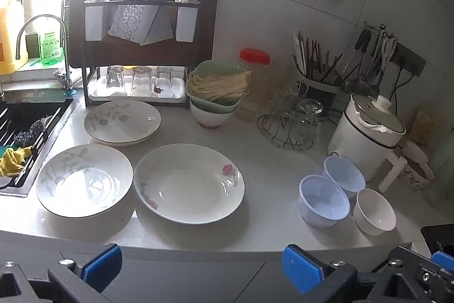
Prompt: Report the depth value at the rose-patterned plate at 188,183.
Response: approximately 20.1 in

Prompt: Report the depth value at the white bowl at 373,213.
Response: approximately 21.2 in

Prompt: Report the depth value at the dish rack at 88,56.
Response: approximately 23.4 in

